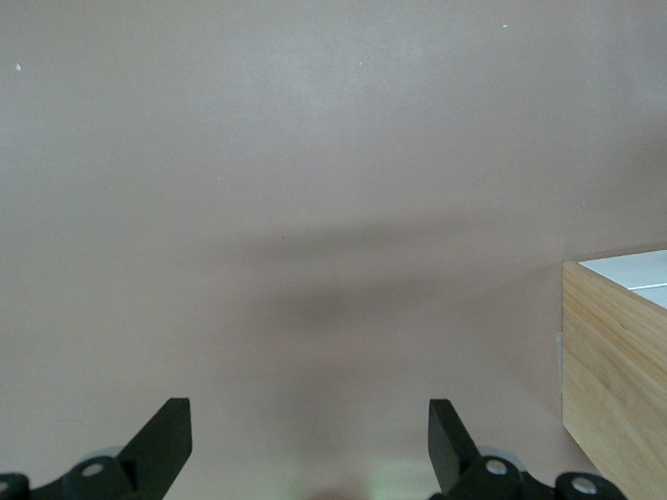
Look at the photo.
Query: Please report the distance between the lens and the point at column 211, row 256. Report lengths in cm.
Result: 53.2 cm
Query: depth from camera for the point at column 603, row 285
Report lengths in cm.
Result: 44.4 cm
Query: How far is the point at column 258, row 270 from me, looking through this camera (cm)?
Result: 53.5 cm
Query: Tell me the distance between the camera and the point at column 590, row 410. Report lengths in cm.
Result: 50.6 cm
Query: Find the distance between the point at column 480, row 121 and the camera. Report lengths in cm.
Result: 47.9 cm
